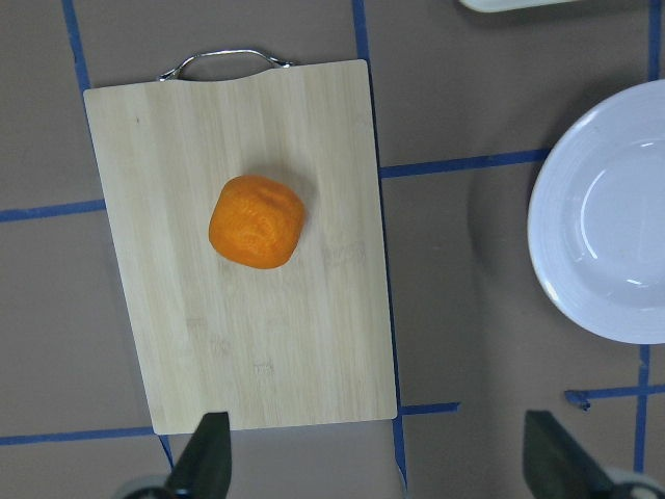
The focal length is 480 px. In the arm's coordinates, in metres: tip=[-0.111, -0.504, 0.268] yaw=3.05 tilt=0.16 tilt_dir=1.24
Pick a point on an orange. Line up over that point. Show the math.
Orange: pixel (257, 220)
Going straight down, the gripper lands at: (360, 235)
Offset right in the picture ≈ -0.080 m
Offset up in the picture ≈ 0.026 m
Picture right, in the arm's axes = (cos(yaw), sin(yaw)) = (cos(3.05), sin(3.05)) = (-0.996, 0.091)
Picture up, in the arm's axes = (-sin(yaw), cos(yaw)) = (-0.091, -0.996)
Move = offset right * picture right + offset up * picture up = -0.080 * (-0.996, 0.091) + 0.026 * (-0.091, -0.996) = (0.077, -0.033) m
New position = tip + move = (-0.111, -0.504) + (0.077, -0.033) = (-0.034, -0.537) m
Distance to move = sqrt(0.077^2 + (-0.033)^2) = 0.084 m
Lined up already (within 0.02 m)? 0.084 >= 0.02, so no
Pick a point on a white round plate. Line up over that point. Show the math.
White round plate: pixel (596, 208)
Going straight down, the gripper lands at: (360, 235)
Offset right in the picture ≈ 0.207 m
Offset up in the picture ≈ 0.024 m
Picture right, in the arm's axes = (cos(yaw), sin(yaw)) = (cos(3.05), sin(3.05)) = (-0.996, 0.091)
Picture up, in the arm's axes = (-sin(yaw), cos(yaw)) = (-0.091, -0.996)
Move = offset right * picture right + offset up * picture up = 0.207 * (-0.996, 0.091) + 0.024 * (-0.091, -0.996) = (-0.208, -0.005) m
New position = tip + move = (-0.111, -0.504) + (-0.208, -0.005) = (-0.319, -0.509) m
Distance to move = sqrt((-0.208)^2 + (-0.005)^2) = 0.208 m
Lined up already (within 0.02 m)? 0.208 >= 0.02, so no
